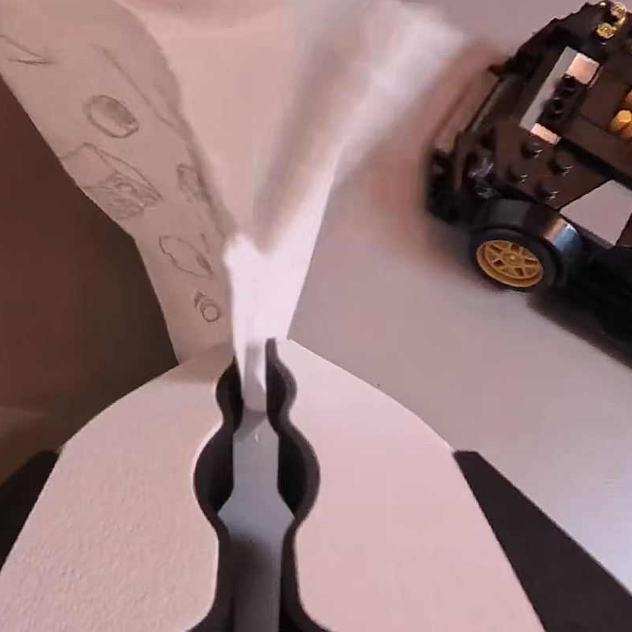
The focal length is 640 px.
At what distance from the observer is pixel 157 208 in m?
0.11

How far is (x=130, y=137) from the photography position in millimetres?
97

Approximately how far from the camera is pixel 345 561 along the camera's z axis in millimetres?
76

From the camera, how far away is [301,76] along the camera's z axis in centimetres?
8.7

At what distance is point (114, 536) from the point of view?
7.6 cm

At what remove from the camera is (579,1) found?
22.7 cm

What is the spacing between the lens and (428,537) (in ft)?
0.26
